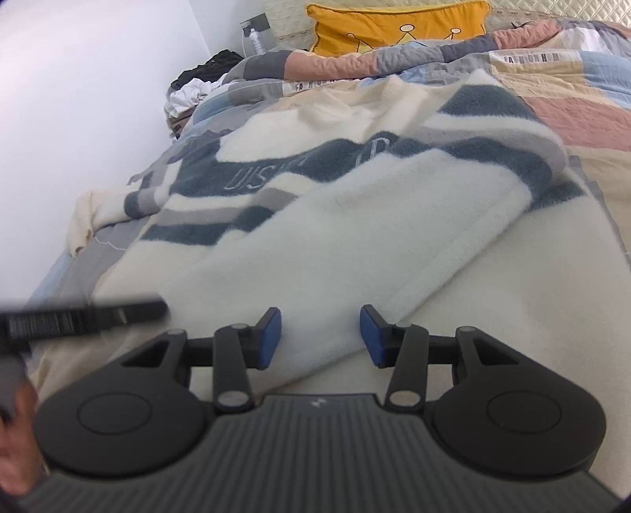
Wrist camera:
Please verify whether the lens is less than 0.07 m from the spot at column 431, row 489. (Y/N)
Y
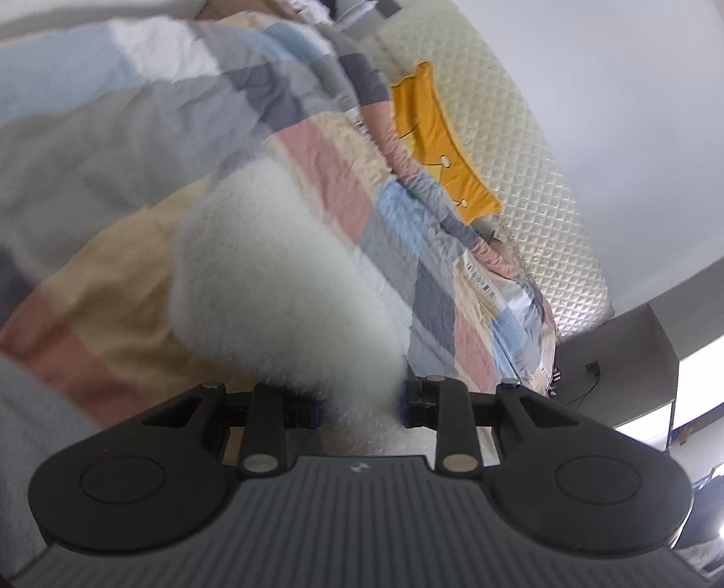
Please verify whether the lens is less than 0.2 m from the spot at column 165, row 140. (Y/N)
N
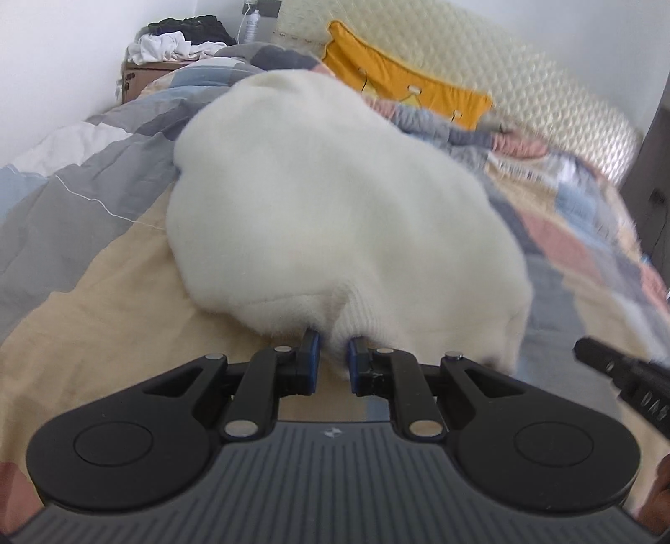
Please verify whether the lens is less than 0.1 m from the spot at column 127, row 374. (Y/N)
N
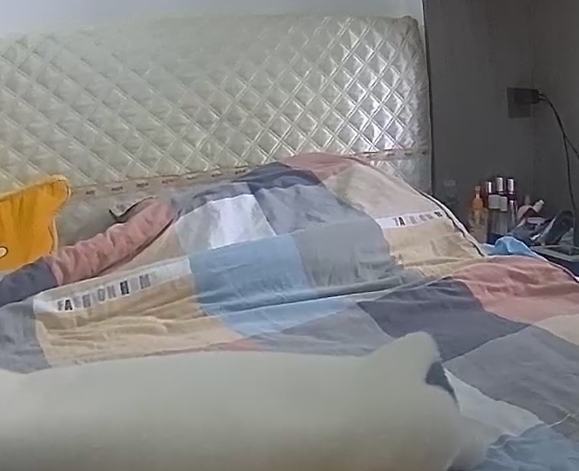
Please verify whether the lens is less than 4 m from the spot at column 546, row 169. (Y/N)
Y
